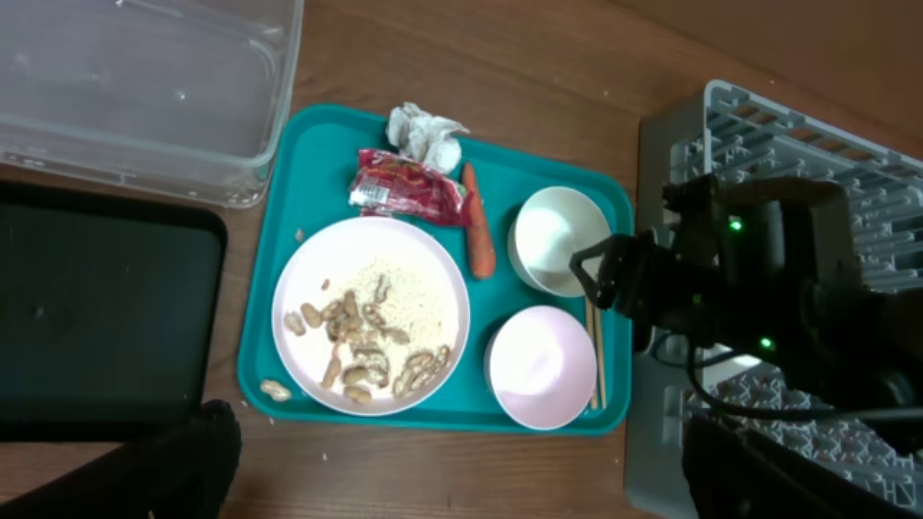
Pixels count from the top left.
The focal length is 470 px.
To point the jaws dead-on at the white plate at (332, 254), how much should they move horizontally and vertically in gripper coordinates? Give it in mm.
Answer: To center the white plate at (332, 254) on the tool axis, the gripper moves 125 millimeters to the left and 119 millimeters down.
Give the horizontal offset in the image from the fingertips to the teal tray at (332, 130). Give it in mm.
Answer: For the teal tray at (332, 130): 135 millimeters to the left.
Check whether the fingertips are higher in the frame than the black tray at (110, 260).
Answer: No.
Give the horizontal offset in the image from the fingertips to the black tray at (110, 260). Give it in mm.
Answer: For the black tray at (110, 260): 300 millimeters to the left.
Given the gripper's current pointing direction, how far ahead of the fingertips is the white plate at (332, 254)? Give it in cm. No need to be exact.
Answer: 33 centimeters in the pointing direction.
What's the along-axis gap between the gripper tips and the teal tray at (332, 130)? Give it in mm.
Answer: 418 millimeters or so.
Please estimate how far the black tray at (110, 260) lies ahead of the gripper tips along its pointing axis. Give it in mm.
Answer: That'd be 281 millimeters.
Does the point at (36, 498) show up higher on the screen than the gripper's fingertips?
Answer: No.
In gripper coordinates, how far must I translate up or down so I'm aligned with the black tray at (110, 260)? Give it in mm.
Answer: In the gripper's frame, the vertical correction needed to align with the black tray at (110, 260) is 100 millimeters down.
